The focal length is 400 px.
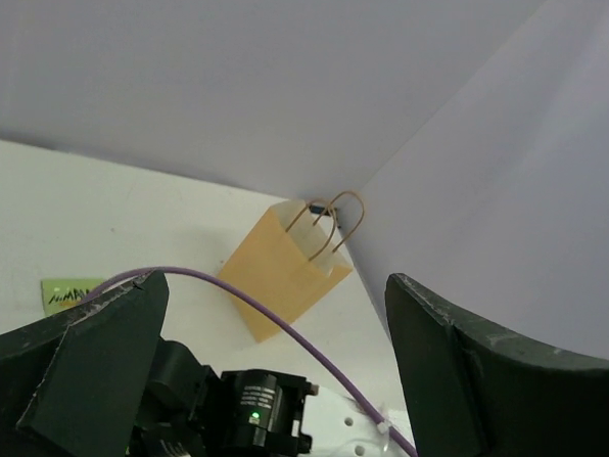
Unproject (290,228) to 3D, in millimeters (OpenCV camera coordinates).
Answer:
(-23, 0, 663)

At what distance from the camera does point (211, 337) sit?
25.99 inches

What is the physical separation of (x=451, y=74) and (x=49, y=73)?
778mm

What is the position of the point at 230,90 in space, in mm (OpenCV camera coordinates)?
(-139, -257, 746)

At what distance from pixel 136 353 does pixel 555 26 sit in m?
0.960

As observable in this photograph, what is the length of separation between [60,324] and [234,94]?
0.724 metres

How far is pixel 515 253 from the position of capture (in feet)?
2.618

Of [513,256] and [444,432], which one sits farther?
[513,256]

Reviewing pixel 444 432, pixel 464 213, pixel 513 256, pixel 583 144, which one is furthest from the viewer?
pixel 464 213

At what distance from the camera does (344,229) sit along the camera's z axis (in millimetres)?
1151

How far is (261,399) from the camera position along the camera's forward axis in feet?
1.022

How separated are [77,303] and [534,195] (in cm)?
82.2

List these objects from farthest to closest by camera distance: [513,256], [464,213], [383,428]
[464,213] → [513,256] → [383,428]

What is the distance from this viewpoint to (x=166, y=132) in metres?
0.774

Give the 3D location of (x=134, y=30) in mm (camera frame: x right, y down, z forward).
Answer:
(-260, -303, 604)

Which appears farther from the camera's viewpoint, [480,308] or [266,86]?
[480,308]

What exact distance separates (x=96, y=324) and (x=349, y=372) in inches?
29.85

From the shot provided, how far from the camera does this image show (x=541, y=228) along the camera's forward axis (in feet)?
2.521

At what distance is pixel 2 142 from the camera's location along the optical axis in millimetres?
660

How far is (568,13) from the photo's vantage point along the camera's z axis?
0.778 meters

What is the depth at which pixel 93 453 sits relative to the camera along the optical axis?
0.093 meters

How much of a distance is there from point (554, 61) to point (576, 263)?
387 mm

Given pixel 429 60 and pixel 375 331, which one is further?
pixel 375 331
